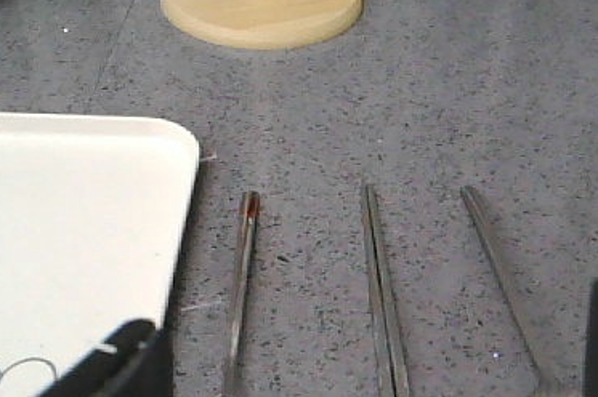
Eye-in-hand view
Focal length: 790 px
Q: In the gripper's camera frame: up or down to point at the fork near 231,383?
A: down
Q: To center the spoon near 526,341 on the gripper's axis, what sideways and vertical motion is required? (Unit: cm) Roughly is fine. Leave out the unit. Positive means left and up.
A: [-7, -13]
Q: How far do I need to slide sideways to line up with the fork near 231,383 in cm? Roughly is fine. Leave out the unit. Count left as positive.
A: 6
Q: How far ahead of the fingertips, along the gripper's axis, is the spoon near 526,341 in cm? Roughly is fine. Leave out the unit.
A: 20
